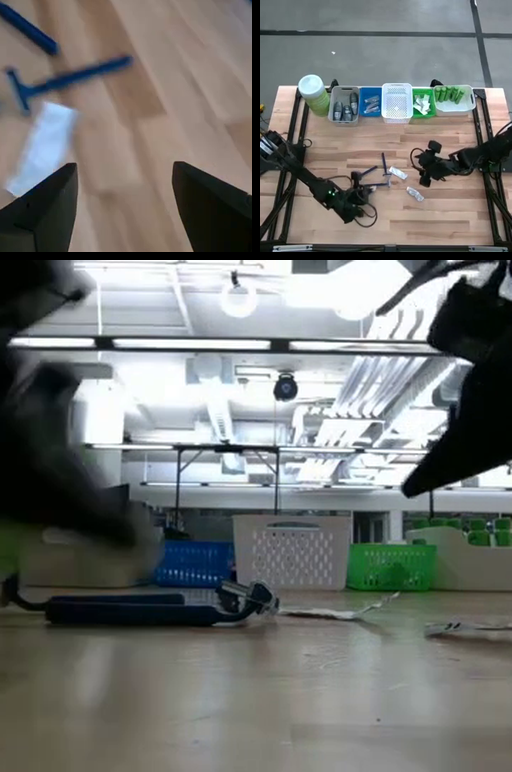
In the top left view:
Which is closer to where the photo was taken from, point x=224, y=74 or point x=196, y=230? Point x=196, y=230
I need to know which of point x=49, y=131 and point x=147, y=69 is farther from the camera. Point x=147, y=69
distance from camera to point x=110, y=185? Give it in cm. 19.3 cm
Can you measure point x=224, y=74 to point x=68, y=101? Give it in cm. 15.8 cm
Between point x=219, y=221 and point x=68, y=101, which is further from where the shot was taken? Point x=68, y=101
